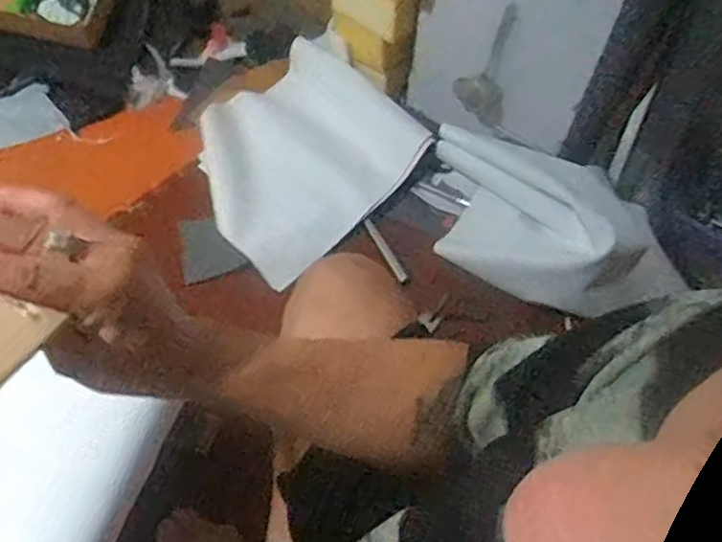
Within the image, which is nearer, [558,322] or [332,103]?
[558,322]

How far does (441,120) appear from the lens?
4.183 ft

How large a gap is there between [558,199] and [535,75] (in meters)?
0.237

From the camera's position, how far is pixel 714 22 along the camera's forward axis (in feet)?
3.806

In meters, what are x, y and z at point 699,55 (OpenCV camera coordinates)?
(0.600, -0.383, 1.207)

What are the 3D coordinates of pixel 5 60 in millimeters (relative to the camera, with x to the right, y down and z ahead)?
(-646, -382, 1236)

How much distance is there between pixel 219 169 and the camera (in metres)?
1.129

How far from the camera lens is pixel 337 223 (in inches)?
44.93

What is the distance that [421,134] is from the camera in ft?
4.005

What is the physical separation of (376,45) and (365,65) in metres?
0.052

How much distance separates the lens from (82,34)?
1238mm

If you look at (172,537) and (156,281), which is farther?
(172,537)

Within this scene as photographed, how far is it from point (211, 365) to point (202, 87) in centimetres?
99.0

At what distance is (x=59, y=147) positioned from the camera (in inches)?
47.84

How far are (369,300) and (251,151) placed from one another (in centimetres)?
53.0

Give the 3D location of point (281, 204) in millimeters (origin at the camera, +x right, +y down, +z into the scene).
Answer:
(-132, -110, 1125)

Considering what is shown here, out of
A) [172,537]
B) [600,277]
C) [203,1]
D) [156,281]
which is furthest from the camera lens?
[203,1]

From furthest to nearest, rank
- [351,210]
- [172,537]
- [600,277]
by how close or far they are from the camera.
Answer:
[351,210]
[600,277]
[172,537]

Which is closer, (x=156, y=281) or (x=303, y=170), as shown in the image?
(x=156, y=281)

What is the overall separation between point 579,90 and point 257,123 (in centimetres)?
56.6

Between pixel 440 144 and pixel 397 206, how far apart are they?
145 millimetres

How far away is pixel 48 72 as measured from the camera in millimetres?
1242

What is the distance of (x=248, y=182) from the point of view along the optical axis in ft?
3.685
